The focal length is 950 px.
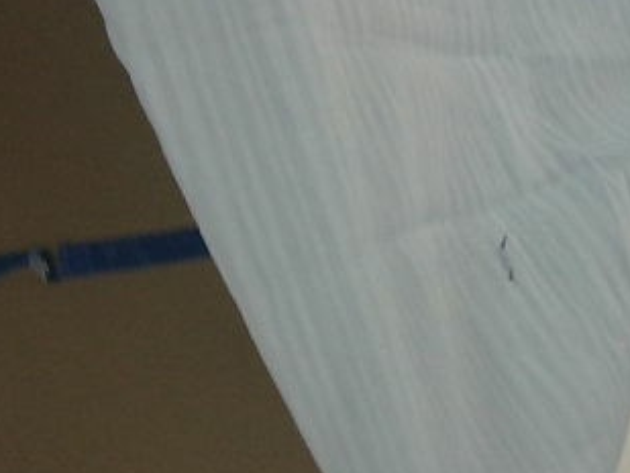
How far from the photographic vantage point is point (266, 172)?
18.1cm

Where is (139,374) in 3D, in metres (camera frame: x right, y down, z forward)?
(-0.048, 0.038, 0.272)

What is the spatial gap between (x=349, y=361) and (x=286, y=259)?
0.02m

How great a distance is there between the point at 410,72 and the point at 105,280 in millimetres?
108

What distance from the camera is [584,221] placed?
0.768ft

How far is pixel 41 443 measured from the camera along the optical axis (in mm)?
270

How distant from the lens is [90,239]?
10.37 inches

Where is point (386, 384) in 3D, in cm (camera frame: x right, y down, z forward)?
(1.3, 2.8, 17.8)

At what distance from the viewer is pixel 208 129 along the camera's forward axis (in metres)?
0.18

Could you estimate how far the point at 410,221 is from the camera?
192mm

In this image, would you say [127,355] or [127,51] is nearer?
[127,51]

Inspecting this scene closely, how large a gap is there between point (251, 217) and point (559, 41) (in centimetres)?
11.4

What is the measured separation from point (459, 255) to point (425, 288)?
15 mm

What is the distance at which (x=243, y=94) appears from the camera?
180mm

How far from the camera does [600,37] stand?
0.841ft

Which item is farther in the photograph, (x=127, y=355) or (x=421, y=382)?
(x=127, y=355)

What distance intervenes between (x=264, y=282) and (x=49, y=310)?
0.10m

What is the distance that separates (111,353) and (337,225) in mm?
112

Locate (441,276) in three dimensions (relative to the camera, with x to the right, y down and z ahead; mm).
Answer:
(26, 8, 193)

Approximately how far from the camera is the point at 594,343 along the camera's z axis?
0.689 feet

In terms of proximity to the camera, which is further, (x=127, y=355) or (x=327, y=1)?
(x=127, y=355)
